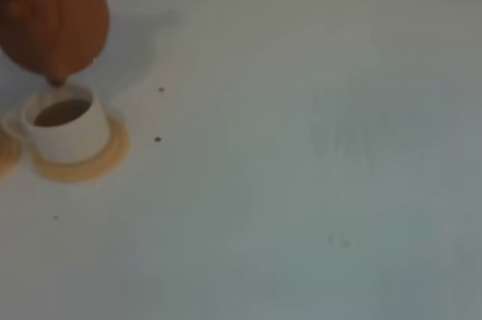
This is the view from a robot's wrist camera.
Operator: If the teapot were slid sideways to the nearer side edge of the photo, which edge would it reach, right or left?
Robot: Left.
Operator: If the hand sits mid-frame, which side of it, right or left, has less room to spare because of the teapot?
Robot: Left.
